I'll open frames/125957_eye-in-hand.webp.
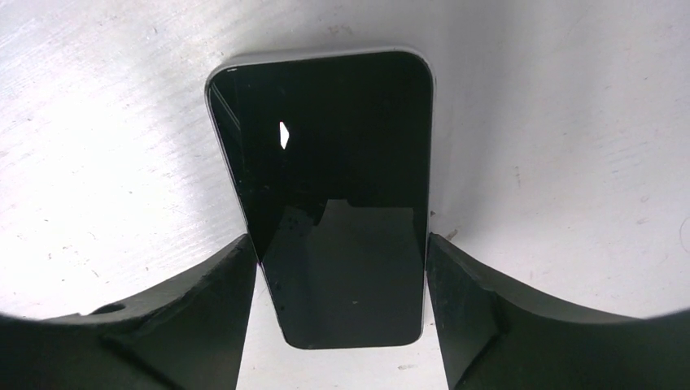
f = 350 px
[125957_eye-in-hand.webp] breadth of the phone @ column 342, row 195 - 6.7 cm
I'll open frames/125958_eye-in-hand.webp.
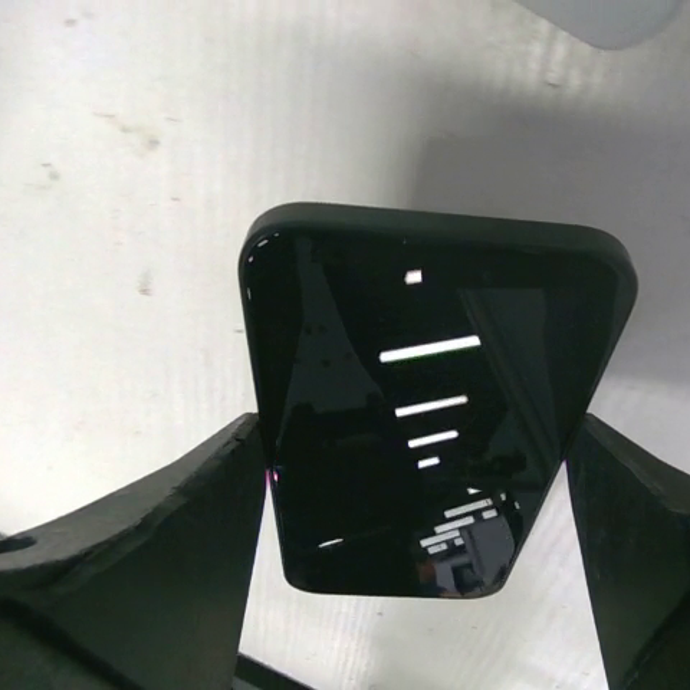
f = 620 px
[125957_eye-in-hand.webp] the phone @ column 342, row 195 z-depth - 12.4 cm
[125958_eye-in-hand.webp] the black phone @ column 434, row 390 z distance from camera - 13.0 cm
